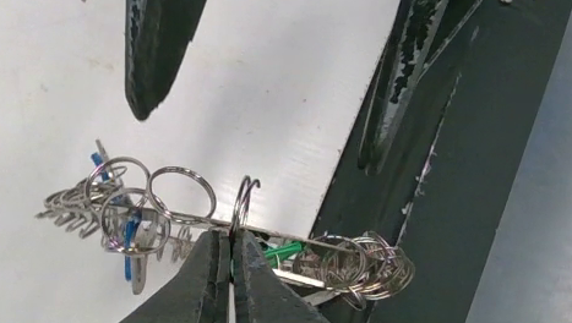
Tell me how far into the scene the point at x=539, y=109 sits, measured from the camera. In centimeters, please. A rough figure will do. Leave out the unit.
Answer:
44
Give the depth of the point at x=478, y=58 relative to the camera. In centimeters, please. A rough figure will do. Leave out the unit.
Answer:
44
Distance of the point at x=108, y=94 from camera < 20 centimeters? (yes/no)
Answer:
no
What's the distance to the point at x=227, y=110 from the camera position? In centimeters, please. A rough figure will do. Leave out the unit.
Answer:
40
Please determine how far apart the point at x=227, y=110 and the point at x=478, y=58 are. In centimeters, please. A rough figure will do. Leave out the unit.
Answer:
20
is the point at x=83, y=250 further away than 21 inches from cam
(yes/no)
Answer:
no
